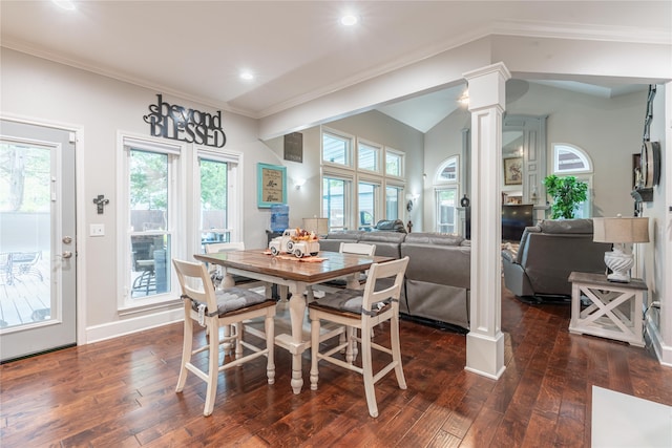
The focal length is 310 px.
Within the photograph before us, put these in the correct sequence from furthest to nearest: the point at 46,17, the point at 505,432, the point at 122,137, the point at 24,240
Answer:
the point at 122,137, the point at 24,240, the point at 46,17, the point at 505,432

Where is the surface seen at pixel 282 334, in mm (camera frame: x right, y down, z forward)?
(-406, 844, 2410)

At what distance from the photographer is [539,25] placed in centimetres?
228

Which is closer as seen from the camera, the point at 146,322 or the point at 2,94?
the point at 2,94

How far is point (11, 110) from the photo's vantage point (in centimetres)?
261

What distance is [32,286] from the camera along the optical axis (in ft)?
8.98

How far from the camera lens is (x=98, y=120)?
3.09 m

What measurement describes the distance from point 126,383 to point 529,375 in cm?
296

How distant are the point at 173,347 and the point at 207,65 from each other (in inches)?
106

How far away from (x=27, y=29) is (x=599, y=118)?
9.58 meters

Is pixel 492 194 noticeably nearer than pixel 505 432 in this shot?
No

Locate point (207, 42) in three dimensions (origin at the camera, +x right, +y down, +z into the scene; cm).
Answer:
(-108, -152, 263)

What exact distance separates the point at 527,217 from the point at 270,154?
6.59m

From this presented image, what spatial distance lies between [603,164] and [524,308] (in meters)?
5.35

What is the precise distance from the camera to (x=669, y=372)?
2350mm

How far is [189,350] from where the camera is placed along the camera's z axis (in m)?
2.11

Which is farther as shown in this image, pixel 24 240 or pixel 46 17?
pixel 24 240

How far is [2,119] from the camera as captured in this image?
8.45ft

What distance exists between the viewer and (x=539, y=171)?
7793 millimetres

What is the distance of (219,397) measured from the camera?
6.81 ft

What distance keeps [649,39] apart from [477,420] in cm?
295

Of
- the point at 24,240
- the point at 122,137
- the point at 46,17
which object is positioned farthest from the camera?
the point at 122,137

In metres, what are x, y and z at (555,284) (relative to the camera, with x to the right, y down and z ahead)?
(2.77, 0.77, 3.97)
